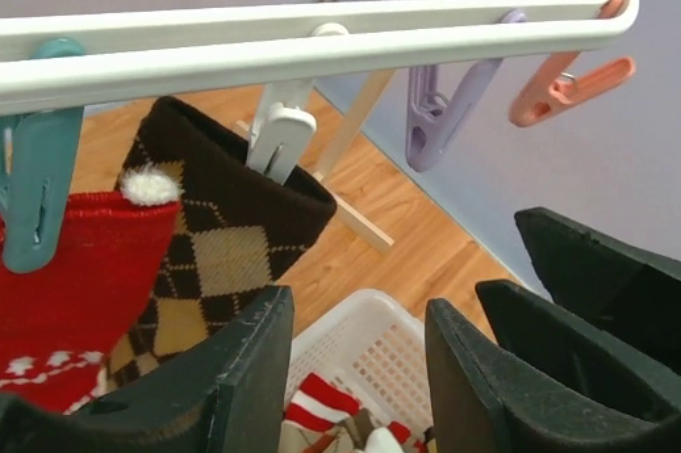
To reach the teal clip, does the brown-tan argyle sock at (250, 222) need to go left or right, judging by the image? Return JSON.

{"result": "left"}

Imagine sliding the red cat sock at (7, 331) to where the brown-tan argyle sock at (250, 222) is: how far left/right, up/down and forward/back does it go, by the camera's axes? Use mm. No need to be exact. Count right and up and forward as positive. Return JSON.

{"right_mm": 76, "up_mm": 34, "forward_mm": 6}

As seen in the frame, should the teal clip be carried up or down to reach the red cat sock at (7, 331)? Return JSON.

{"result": "down"}

